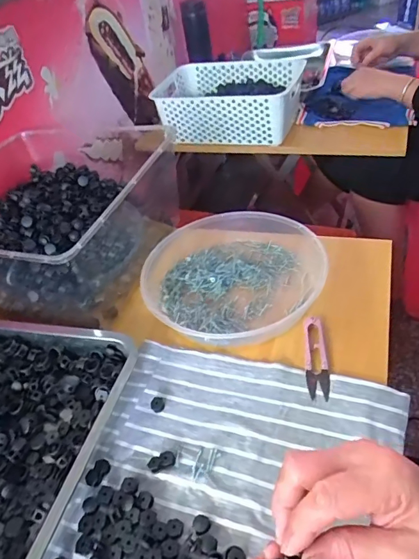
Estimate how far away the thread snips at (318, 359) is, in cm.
46.6
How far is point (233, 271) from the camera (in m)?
0.544
